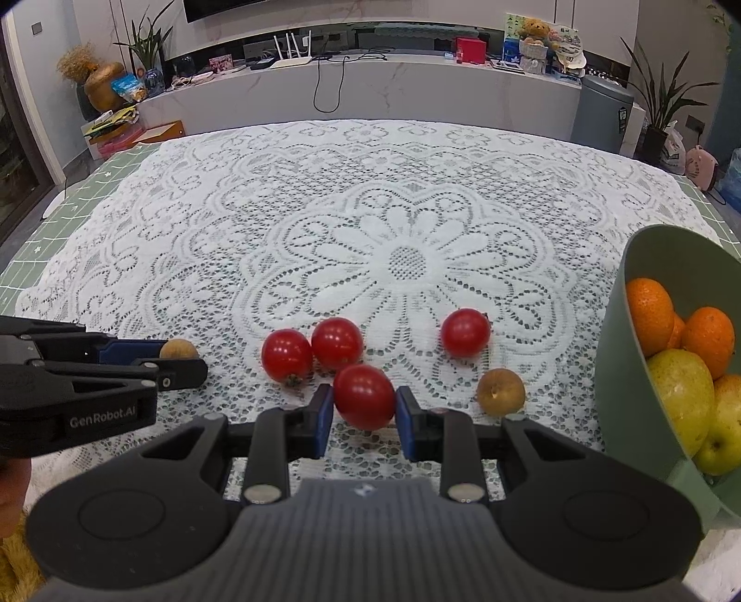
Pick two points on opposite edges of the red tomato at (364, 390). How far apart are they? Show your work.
Actual size ≈ 2.9 cm
Edge pixels: (364, 364), (364, 430)
Apparent size = 430 - 364 = 66 px
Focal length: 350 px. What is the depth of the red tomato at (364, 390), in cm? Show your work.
Depth = focal length · actual size / apparent size = 350 · 2.9 / 66 = 15.4 cm
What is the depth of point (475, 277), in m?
0.246
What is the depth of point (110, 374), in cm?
12.0
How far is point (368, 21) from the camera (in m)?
1.288
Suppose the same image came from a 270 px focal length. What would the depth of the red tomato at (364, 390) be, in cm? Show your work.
Depth = focal length · actual size / apparent size = 270 · 2.9 / 66 = 11.9 cm
